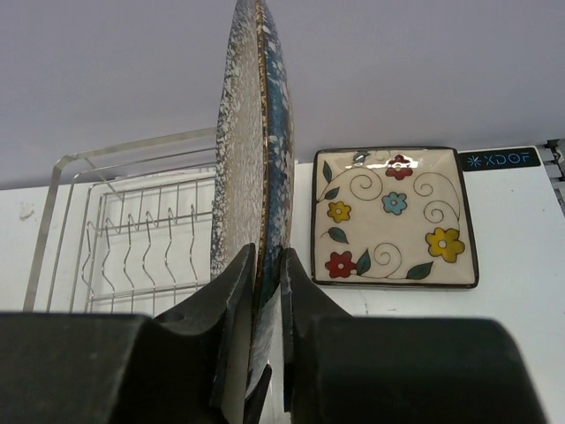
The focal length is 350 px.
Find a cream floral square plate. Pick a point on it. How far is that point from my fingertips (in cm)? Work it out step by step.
Where the fingertips would meet: pixel (268, 255), depth ≈ 14.9 cm
Cream floral square plate: pixel (391, 218), depth ≈ 48.3 cm
Ahead = object depth - fingertip depth = 48.3 - 14.9 = 33.4 cm
Right of the fingertips ≈ 15.8 cm
Down from the fingertips ≈ -1.5 cm
Total distance = √(ahead² + right² + down²) = √(33.4² + 15.8² + (-1.5)²) = 37.0 cm
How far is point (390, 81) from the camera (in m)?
0.417
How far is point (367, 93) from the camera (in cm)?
43.4
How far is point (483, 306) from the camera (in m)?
0.429
